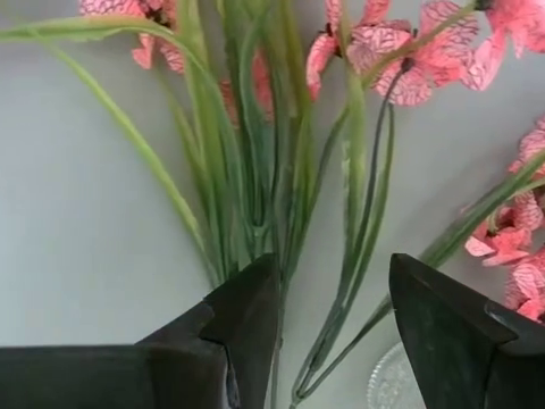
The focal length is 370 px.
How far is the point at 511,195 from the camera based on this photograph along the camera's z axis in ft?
0.475

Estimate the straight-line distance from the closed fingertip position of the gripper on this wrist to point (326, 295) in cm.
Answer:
4.8

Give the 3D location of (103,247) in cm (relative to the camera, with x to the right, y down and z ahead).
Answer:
(-6.2, 1.6, 14.0)

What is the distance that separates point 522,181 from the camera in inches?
5.77

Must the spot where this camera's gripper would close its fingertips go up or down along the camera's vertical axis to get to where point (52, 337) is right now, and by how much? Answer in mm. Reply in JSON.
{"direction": "down", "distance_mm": 30}

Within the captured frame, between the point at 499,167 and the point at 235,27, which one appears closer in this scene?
the point at 235,27

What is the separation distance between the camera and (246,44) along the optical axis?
0.128m

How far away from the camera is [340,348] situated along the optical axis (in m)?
0.159

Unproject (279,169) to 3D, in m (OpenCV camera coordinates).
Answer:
(0.003, -0.013, 0.138)

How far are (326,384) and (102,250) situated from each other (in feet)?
0.357

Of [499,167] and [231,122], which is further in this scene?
[499,167]

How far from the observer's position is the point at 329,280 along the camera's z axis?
15.1 centimetres

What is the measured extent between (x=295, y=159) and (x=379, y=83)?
0.040 meters

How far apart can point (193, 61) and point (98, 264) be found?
0.081 m

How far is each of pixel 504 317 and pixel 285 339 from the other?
10.4 cm

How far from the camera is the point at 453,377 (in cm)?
6.8

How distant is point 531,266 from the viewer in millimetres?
136

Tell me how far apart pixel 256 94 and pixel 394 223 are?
0.077 metres

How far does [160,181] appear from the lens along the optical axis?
139 mm

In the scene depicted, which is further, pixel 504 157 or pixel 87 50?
pixel 504 157

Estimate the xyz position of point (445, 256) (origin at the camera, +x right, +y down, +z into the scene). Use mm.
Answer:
(75, 22, 153)

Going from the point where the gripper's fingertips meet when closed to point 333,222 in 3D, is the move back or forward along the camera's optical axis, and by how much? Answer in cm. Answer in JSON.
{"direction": "forward", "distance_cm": 3.9}

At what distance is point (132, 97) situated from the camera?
133 millimetres

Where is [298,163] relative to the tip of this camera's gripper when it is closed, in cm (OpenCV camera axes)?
(-0.9, -3.6, 3.1)

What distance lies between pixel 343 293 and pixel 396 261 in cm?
5.9
